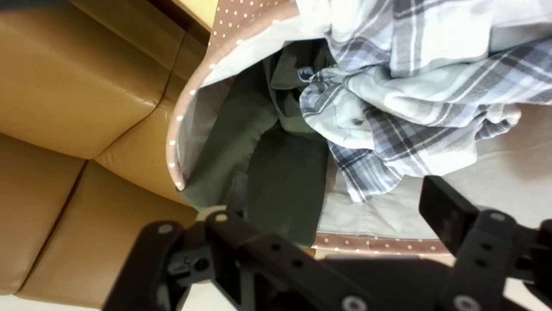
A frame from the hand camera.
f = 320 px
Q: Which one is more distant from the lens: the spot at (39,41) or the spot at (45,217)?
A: The more distant is the spot at (45,217).
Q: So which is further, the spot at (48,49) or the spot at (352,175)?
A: The spot at (48,49), it's more distant.
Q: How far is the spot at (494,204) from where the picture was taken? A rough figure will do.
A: The spot at (494,204) sits about 36 centimetres away.
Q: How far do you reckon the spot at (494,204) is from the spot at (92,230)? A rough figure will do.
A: Approximately 114 centimetres.
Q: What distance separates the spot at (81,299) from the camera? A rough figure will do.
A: Its depth is about 104 centimetres.
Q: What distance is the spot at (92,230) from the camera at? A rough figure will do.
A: Looks like 107 centimetres.
